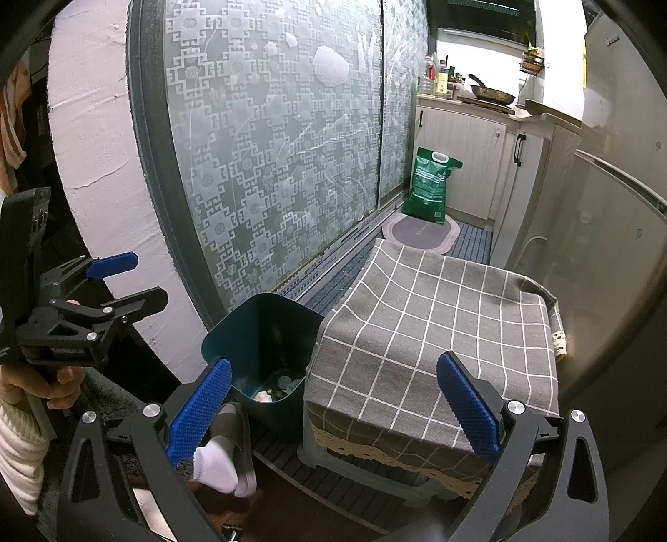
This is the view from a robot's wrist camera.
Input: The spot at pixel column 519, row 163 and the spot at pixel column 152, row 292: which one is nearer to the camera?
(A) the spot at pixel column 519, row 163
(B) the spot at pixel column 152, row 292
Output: B
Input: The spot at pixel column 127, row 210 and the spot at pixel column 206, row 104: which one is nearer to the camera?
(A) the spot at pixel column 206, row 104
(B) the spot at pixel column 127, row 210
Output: B
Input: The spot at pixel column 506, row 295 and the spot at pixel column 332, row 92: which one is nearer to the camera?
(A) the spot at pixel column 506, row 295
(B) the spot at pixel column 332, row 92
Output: A
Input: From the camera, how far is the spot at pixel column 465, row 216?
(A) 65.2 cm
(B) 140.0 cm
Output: B
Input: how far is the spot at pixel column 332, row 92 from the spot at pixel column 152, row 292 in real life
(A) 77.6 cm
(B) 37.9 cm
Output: A
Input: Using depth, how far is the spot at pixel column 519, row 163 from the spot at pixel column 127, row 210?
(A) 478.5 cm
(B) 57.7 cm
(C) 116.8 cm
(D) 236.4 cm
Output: C
